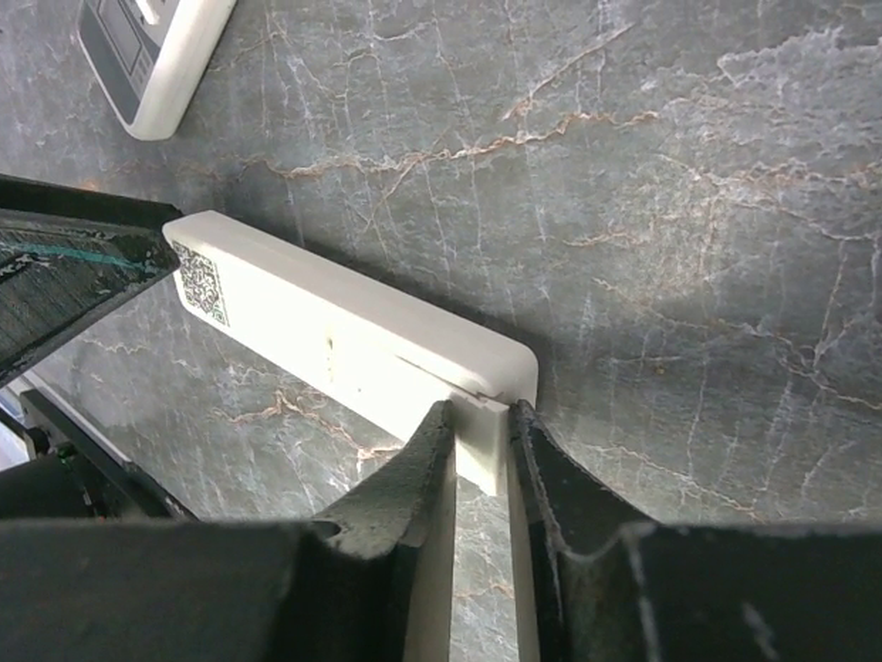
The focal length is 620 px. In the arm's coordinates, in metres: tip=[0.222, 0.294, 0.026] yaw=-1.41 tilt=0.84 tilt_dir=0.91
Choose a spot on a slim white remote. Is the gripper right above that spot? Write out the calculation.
Slim white remote: pixel (148, 39)
Going straight down, the gripper lands at: (483, 411)
Offset right in the picture ~ -0.139 m
Offset up in the picture ~ 0.096 m
Picture right, in the arm's axes = (cos(yaw), sin(yaw)) = (cos(-1.41), sin(-1.41)) = (0.160, -0.987)
Picture up, in the arm's axes = (-sin(yaw), cos(yaw)) = (0.987, 0.160)
Move = offset right * picture right + offset up * picture up = -0.139 * (0.160, -0.987) + 0.096 * (0.987, 0.160) = (0.073, 0.153) m
New position = tip + move = (0.222, 0.294) + (0.073, 0.153) = (0.295, 0.447) m
Length of the move = sqrt(0.073**2 + 0.153**2) = 0.170 m
Lined up (within 0.02 m)? 0.170 >= 0.02, so no
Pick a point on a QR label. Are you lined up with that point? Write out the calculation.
QR label: pixel (198, 269)
Going straight down, the gripper lands at: (483, 411)
Offset right in the picture ~ -0.120 m
Offset up in the picture ~ 0.022 m
Picture right, in the arm's axes = (cos(yaw), sin(yaw)) = (cos(-1.41), sin(-1.41)) = (0.160, -0.987)
Picture up, in the arm's axes = (-sin(yaw), cos(yaw)) = (0.987, 0.160)
Move = offset right * picture right + offset up * picture up = -0.120 * (0.160, -0.987) + 0.022 * (0.987, 0.160) = (0.003, 0.122) m
New position = tip + move = (0.222, 0.294) + (0.003, 0.122) = (0.225, 0.416) m
Length of the move = sqrt(0.003**2 + 0.122**2) = 0.122 m
Lined up (within 0.02 m)? 0.122 >= 0.02, so no
